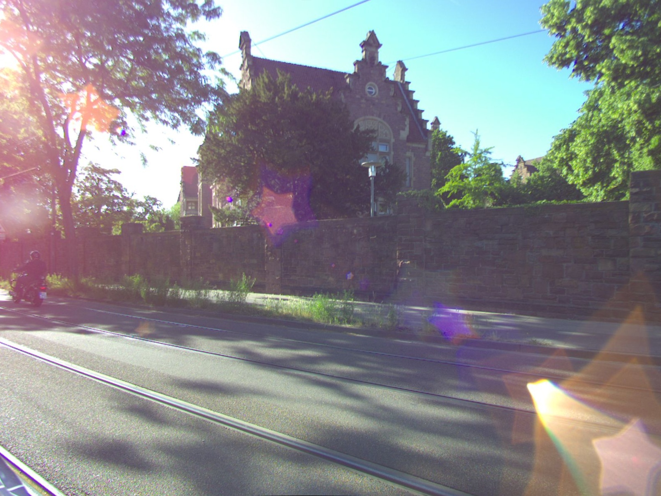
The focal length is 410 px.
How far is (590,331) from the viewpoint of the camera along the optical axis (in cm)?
730

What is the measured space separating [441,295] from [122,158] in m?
17.1

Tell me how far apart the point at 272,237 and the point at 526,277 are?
7.53 meters

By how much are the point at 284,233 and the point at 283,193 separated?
25.2 feet

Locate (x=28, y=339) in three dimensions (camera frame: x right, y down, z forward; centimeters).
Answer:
(-543, 160, 714)

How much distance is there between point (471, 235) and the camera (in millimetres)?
9763

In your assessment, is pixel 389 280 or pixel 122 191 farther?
pixel 122 191

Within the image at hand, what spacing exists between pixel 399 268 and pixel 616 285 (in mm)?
4463

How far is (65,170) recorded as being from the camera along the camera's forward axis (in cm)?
1444

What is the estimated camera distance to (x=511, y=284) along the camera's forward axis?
9.26 metres

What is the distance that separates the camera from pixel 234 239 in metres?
14.6

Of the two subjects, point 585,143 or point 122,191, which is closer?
point 585,143

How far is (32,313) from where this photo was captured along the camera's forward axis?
1081 centimetres

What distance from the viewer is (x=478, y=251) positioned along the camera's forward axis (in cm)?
967

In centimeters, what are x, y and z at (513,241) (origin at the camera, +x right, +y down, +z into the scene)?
(399, -15, 923)

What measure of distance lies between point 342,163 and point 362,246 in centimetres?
625

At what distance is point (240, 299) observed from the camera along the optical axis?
975 centimetres

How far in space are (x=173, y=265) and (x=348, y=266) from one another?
8586 mm

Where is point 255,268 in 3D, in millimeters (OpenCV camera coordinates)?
(-2564, 673, 13917)

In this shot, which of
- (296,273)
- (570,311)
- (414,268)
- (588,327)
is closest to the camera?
(588,327)

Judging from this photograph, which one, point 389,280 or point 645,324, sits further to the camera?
point 389,280

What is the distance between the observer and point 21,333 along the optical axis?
25.9 ft

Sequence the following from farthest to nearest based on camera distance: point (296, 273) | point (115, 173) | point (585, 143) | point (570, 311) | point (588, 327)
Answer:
point (115, 173)
point (585, 143)
point (296, 273)
point (570, 311)
point (588, 327)
